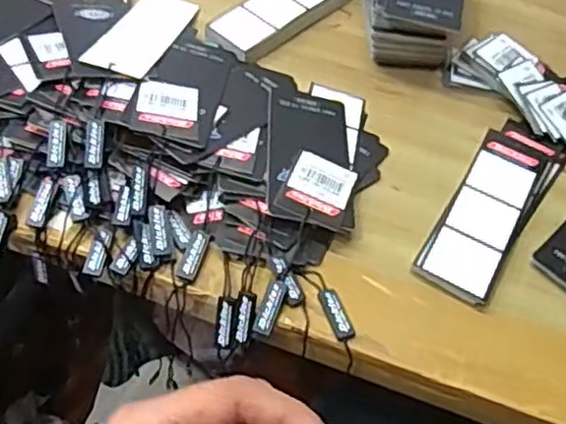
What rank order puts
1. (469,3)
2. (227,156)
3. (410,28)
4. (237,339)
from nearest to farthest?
1. (237,339)
2. (227,156)
3. (410,28)
4. (469,3)

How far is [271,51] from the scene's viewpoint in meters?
0.47

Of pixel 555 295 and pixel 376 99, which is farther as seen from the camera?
pixel 376 99

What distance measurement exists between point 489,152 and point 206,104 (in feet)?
0.57

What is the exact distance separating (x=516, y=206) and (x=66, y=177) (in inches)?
9.98

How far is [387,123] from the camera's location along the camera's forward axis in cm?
44.0

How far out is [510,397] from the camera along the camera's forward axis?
336 millimetres

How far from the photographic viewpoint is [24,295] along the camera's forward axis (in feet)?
2.95

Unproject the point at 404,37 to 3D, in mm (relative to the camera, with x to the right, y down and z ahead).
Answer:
(80, -116, 450)

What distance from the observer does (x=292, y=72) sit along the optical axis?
0.46 meters

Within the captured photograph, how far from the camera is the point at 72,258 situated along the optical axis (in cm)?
36.0

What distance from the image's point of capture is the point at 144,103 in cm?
38.3

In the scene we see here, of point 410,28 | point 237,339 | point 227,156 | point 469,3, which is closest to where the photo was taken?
point 237,339

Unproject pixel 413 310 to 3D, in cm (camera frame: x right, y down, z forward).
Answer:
(6.9, 5.2, 35.9)

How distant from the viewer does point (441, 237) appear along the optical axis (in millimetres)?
376

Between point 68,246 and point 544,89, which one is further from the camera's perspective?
point 544,89

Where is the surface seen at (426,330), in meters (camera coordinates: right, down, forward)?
(0.074, 0.061, 0.352)

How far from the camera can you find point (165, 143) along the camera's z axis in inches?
14.59

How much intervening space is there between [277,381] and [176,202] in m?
0.21

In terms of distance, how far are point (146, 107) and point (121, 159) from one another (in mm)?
33

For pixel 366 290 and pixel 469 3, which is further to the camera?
pixel 469 3

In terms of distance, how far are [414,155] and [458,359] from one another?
0.447 feet

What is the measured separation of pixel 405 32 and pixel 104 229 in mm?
232
